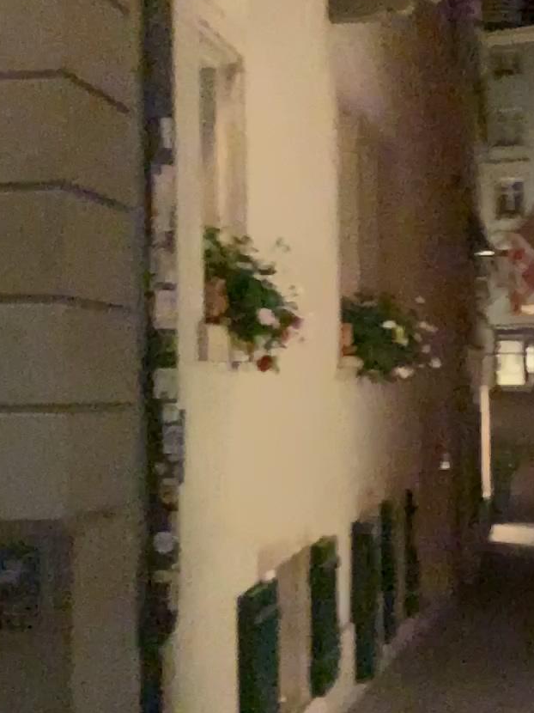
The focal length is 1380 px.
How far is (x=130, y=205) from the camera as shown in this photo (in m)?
4.35

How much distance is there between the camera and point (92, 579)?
4132mm

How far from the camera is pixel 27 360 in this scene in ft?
13.4

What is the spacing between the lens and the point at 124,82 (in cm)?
434
